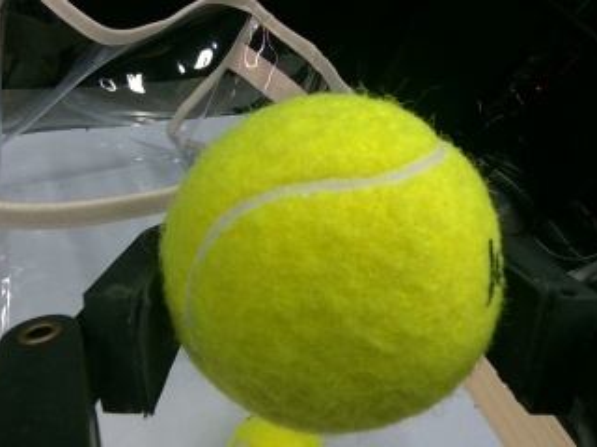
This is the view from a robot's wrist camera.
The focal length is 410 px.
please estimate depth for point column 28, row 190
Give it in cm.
35.5
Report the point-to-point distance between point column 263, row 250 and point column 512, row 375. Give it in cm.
5.7
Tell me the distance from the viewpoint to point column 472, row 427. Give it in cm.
36.0
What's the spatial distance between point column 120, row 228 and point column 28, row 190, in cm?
8.7
